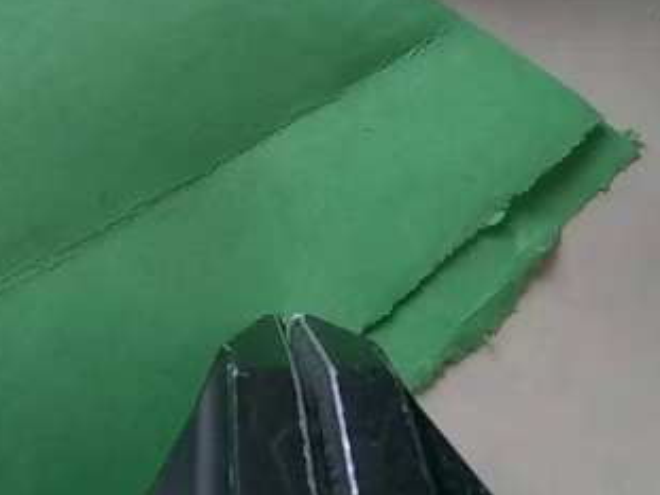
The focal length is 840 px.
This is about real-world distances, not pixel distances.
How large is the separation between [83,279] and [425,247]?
4.6 cm

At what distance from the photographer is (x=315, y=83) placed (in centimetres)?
12.7

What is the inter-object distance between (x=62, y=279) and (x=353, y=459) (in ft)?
0.16

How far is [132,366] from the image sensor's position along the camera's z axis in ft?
0.31

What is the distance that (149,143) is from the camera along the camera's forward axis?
113mm

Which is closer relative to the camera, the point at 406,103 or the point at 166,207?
the point at 166,207

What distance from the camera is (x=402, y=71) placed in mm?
133

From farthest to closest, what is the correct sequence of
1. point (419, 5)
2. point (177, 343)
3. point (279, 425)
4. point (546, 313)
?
point (419, 5) → point (546, 313) → point (177, 343) → point (279, 425)

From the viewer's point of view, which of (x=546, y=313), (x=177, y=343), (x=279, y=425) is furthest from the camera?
(x=546, y=313)

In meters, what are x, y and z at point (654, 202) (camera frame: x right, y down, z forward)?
(0.049, -0.007, 0.135)

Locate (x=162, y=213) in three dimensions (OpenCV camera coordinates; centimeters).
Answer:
(-2.2, -0.4, 10.7)

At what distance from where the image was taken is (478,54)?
13.9cm

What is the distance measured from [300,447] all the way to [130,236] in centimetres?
4.7

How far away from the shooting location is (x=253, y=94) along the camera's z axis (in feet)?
0.40

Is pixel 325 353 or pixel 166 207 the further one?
pixel 166 207

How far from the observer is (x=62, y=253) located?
0.327 ft

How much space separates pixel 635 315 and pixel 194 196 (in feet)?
0.21

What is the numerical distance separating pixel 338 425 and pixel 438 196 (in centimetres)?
5.8

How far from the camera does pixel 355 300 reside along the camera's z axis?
0.353 ft

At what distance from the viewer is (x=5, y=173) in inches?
4.11

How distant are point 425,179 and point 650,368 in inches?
1.59

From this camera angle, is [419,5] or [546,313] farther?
[419,5]

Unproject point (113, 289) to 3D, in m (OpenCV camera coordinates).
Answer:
(-0.026, 0.005, 0.099)
